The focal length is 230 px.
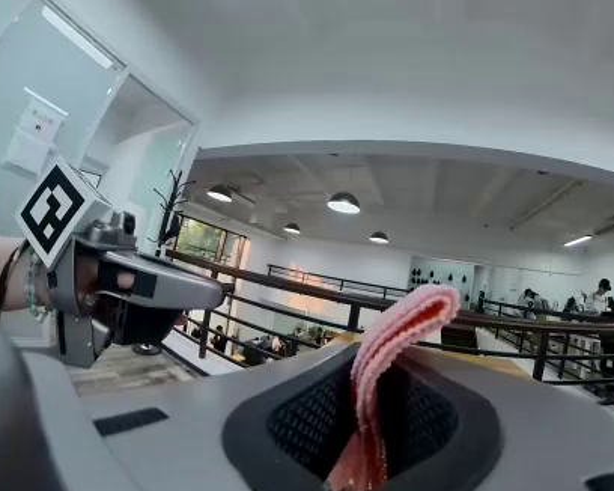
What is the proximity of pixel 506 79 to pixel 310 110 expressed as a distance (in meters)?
1.736

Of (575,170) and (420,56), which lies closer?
(575,170)

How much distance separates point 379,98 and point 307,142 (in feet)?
2.302

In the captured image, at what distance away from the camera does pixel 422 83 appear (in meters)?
1.456

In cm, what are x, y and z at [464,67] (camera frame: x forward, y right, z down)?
(130.5, 122.9, -154.6)

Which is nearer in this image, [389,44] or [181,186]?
[389,44]

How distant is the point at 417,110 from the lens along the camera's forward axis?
1427mm

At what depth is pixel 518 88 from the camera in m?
1.073

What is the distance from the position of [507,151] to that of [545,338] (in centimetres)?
128.5

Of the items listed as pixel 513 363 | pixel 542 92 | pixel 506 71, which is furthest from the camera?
pixel 506 71

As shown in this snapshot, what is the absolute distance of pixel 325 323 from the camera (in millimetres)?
1554

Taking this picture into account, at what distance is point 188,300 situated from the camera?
0.653 ft

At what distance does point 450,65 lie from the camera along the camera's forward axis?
1361 millimetres

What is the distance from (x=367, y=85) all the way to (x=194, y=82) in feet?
5.990

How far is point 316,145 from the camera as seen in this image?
1.830 m

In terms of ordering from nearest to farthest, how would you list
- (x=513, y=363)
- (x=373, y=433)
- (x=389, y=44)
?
(x=373, y=433)
(x=513, y=363)
(x=389, y=44)

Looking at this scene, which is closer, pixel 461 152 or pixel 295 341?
pixel 461 152

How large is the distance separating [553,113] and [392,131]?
133.2cm

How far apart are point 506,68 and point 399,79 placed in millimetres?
976

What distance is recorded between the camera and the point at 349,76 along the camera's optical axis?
5.834 feet

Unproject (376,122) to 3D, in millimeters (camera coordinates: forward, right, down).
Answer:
(1559, 497, -949)

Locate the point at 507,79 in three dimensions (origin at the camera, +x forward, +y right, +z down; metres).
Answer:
(1.121, 1.547, -1.404)

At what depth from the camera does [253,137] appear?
6.954 ft
